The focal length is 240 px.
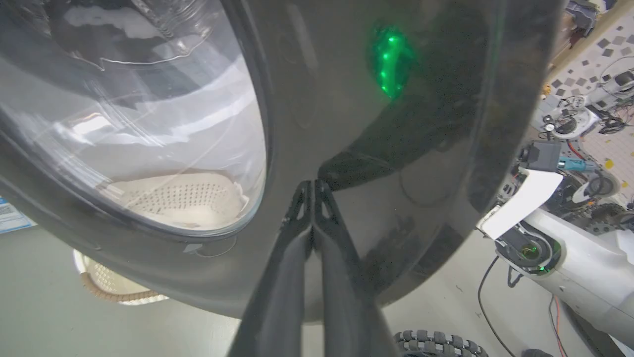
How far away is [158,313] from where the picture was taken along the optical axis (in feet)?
1.543

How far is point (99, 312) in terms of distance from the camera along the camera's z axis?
43.0 centimetres

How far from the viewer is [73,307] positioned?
416mm

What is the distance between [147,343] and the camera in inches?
17.14

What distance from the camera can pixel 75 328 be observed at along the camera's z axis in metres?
0.402

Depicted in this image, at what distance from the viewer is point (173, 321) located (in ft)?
1.553

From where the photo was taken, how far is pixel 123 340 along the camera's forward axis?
0.423 metres

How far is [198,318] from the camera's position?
1.629 feet

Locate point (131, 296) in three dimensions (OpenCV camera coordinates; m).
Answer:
(-0.276, 0.188, 0.357)

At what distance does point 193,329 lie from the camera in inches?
18.89
